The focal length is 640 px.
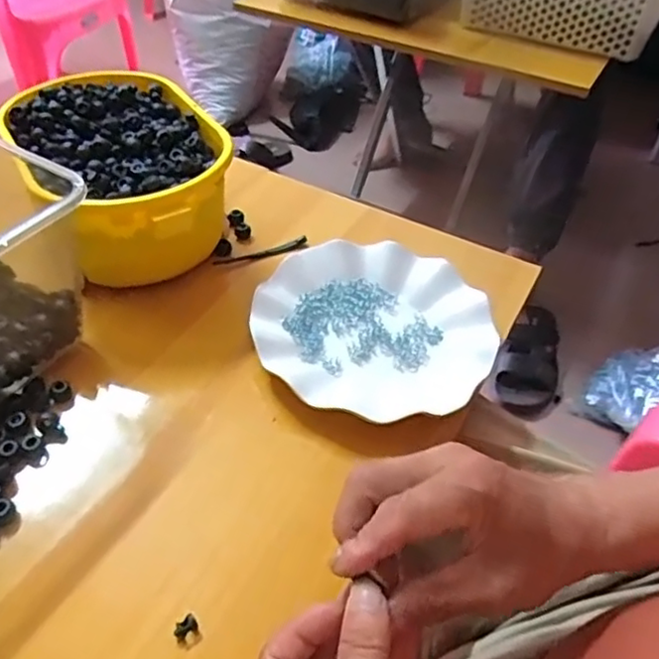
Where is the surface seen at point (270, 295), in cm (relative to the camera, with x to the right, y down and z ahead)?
(-4.8, -2.8, 51.5)

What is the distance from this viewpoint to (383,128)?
155.6 centimetres

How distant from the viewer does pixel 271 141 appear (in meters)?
1.728

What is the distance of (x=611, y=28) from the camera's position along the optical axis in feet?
3.085

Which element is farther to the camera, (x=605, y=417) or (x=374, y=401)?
(x=605, y=417)

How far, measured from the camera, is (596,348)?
148.2 centimetres

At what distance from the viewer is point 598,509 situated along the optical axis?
0.350 metres

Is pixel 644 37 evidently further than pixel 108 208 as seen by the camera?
Yes

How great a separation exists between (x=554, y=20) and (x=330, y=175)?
31.73 inches

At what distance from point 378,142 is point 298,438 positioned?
1.266m

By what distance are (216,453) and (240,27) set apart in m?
1.497

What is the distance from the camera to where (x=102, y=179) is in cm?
49.1

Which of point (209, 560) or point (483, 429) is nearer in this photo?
point (209, 560)

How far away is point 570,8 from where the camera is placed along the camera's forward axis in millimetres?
932

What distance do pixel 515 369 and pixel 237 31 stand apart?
114.4 centimetres

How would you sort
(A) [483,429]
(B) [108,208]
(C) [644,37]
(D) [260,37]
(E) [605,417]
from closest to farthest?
(B) [108,208] → (A) [483,429] → (C) [644,37] → (E) [605,417] → (D) [260,37]

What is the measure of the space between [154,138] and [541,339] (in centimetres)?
84.6

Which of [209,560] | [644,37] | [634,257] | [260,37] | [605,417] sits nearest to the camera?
[209,560]

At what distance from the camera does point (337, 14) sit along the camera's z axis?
1022mm

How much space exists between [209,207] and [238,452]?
0.189m

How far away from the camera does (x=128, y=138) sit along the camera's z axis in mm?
540

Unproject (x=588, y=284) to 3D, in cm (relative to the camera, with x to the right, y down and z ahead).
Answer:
(57.6, -10.5, 147.6)

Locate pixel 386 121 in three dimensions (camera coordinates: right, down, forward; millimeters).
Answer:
(137, -507, 1538)
